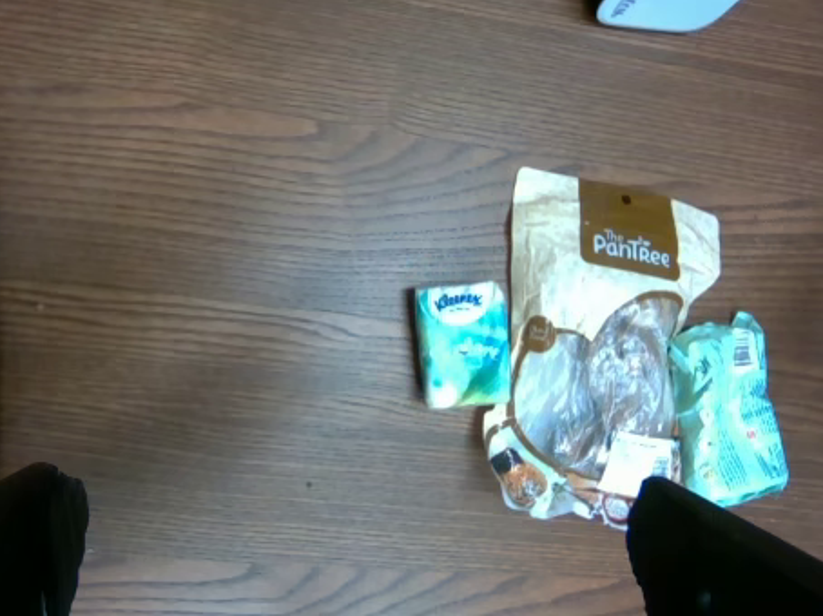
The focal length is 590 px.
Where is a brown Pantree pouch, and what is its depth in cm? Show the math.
Pixel: (615, 247)
Endpoints: (579, 513), (622, 188)
Apparent size = sqrt((622 - 579)^2 + (513 - 188)^2) = 328 px
Physical size ≈ 21.8 cm
Depth = focal length * physical size / apparent size = 590 * 21.8 / 328 = 39.2 cm
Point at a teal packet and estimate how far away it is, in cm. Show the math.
Pixel: (729, 426)
Endpoints: (708, 325), (740, 502)
Apparent size = sqrt((740 - 708)^2 + (502 - 325)^2) = 180 px
Physical size ≈ 11.7 cm
Depth = focal length * physical size / apparent size = 590 * 11.7 / 180 = 38.4 cm
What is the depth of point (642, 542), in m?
0.092
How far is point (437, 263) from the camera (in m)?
0.391
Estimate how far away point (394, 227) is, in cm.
38.8
